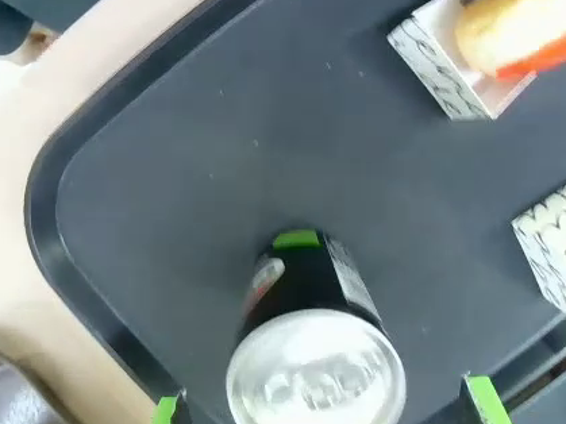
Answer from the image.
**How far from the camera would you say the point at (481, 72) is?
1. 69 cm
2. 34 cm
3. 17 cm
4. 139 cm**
3

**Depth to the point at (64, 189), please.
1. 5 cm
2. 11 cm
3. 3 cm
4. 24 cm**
4

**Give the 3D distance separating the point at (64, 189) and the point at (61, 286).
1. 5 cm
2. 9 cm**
1

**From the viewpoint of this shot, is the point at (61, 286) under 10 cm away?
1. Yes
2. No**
2

